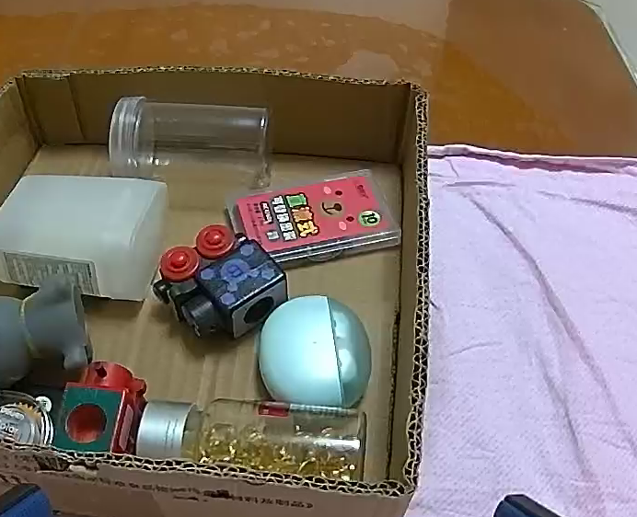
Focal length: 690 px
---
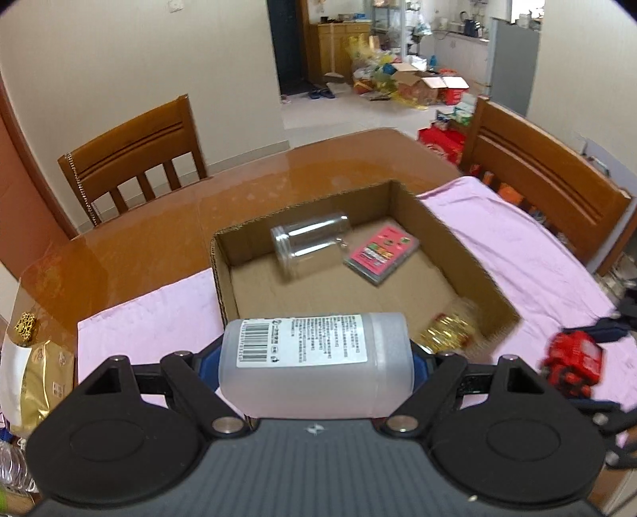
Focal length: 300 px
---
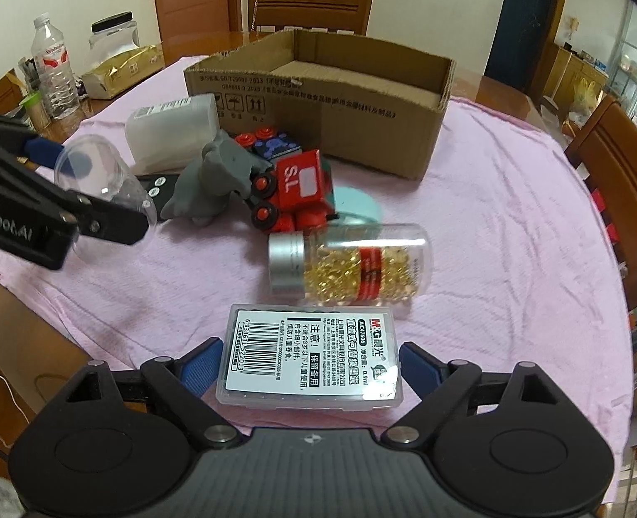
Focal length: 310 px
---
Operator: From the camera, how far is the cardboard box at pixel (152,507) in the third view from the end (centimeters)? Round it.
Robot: approximately 26 centimetres
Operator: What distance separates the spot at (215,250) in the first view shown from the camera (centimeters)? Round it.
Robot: approximately 33 centimetres
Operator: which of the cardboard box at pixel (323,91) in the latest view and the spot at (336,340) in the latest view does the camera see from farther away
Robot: the cardboard box at pixel (323,91) in the latest view
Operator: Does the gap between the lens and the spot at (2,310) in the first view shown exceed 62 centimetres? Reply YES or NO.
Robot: NO
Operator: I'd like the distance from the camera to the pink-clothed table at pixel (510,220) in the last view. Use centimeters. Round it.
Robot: approximately 25 centimetres
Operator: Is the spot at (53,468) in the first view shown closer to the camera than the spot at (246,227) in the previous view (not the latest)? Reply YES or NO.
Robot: YES
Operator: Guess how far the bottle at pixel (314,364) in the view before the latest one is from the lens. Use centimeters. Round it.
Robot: approximately 10 centimetres
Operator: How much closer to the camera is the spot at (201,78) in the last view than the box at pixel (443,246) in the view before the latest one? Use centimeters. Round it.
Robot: 7 centimetres
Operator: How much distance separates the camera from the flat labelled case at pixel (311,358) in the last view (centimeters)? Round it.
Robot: approximately 13 centimetres
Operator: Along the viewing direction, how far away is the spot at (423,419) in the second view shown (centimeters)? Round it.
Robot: approximately 6 centimetres
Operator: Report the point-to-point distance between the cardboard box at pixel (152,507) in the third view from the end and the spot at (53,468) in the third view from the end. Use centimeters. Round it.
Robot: approximately 4 centimetres
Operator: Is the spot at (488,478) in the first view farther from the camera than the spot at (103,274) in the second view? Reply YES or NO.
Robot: NO
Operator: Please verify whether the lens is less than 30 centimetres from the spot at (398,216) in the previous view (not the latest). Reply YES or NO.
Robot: NO
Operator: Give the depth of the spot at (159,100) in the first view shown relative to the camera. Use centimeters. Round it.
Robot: approximately 40 centimetres
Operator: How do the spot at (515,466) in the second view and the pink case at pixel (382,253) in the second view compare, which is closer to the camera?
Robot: the spot at (515,466) in the second view
